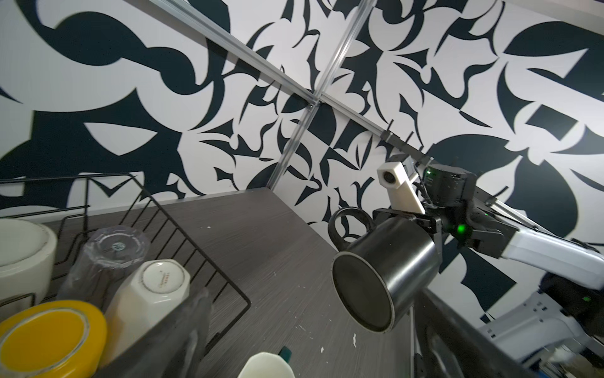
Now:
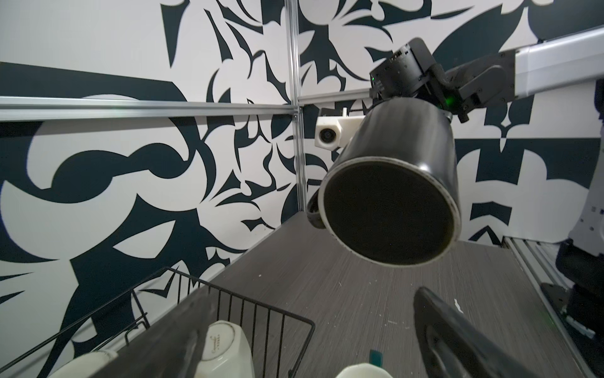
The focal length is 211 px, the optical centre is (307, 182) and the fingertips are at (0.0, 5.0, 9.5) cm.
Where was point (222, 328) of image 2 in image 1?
[173, 268]
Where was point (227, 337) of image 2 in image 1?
[176, 280]
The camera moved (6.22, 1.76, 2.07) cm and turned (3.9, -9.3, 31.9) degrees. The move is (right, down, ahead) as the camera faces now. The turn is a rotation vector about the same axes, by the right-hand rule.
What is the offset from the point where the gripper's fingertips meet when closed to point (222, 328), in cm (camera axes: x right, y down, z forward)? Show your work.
In image 1: (173, 268)
Lens distortion: small
With the camera's turn undone = (173, 268) rotated by (-3.9, 9.3, -31.9) degrees = (277, 326)
Parallax in x = 277 - 222 = 55 px
Pixels from centre = 277 - 307 = -30 px
Depth = (focal length * move right - pixels from centre * move ahead) / parallax = (211 * 6.22 - (-30) * 2.07) / 55 = (1312.42 - (-62.1)) / 55 = 1374.52 / 55 = 25.0 cm
Right of the camera ≈ -10.2 cm
Down from the camera ≈ 16.3 cm
From the fingertips = (right, down, depth) - fingertips = (-10.2, 16.3, 25.0) - (0.0, 5.0, 9.5) = (-10.2, 11.3, 15.5) cm
Between the fingers? no
